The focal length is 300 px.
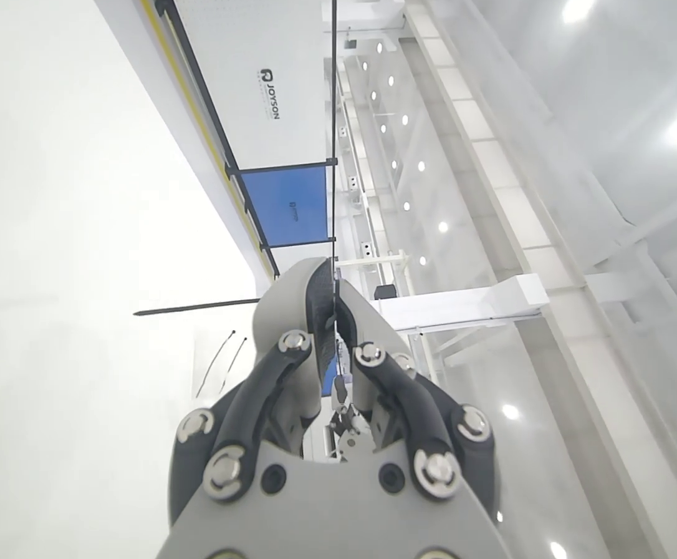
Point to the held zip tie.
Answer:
(333, 116)

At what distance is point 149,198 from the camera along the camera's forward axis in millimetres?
327

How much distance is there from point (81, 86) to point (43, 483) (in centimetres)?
29.8

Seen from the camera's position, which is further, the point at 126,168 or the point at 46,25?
the point at 126,168

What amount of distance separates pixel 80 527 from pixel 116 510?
0.048 meters

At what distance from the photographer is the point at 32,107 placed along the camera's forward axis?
17.6 centimetres

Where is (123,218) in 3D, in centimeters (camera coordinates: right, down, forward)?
(-21.2, -6.1, 27.7)

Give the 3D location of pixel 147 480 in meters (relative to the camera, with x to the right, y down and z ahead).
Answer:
(-0.195, 0.204, 0.287)

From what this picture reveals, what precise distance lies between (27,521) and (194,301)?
31.3 centimetres

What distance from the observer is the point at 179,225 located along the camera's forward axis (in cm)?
40.1

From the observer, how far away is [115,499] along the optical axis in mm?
236

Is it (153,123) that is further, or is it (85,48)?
(153,123)

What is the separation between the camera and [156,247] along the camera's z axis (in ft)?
1.111

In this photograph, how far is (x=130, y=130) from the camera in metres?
0.292

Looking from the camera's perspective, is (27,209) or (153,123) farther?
(153,123)

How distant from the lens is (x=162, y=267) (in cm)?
35.1

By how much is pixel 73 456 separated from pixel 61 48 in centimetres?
30.7

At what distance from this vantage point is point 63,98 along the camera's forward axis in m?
0.204
